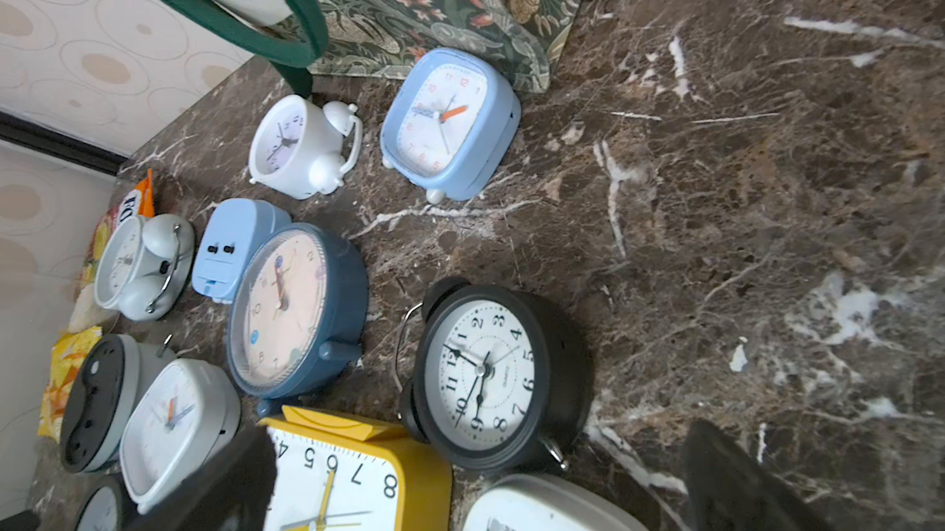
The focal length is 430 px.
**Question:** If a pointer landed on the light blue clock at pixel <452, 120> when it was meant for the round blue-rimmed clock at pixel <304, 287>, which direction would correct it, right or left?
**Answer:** left

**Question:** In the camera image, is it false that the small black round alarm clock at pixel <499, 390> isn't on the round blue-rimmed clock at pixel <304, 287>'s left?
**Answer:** no

